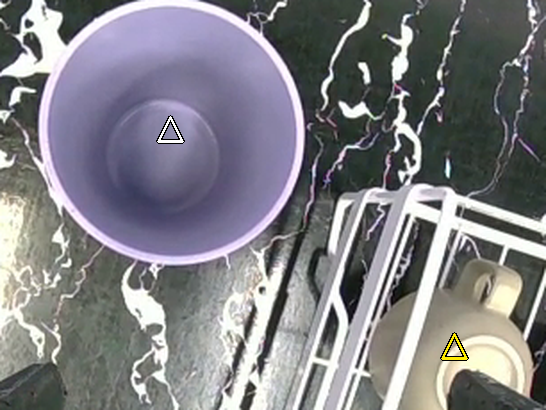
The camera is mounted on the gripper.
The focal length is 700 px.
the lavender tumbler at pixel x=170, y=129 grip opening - 3.4 inches.
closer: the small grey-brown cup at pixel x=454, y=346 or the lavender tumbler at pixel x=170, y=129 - The small grey-brown cup.
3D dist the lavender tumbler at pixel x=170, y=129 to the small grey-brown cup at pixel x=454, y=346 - 6.9 inches.
